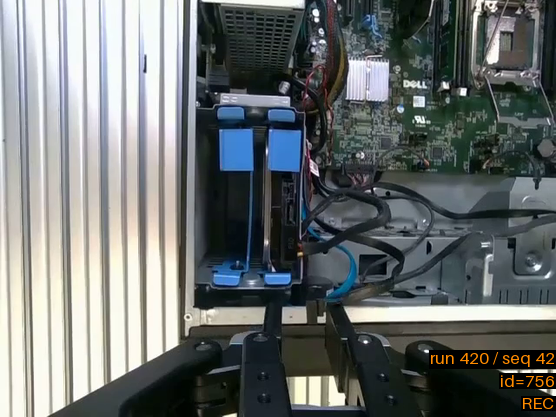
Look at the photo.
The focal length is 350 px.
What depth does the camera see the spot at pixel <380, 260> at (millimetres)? 281 millimeters
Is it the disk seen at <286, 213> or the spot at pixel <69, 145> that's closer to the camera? the disk seen at <286, 213>
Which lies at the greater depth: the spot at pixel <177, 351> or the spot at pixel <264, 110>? the spot at pixel <264, 110>
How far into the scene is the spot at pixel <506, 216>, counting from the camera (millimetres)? 292 millimeters
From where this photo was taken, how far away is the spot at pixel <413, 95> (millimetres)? 361 millimeters
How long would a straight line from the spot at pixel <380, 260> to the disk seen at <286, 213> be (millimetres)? 104 millimeters
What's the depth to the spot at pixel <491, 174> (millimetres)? 374 millimeters
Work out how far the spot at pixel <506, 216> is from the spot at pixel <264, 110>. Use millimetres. 228 millimeters
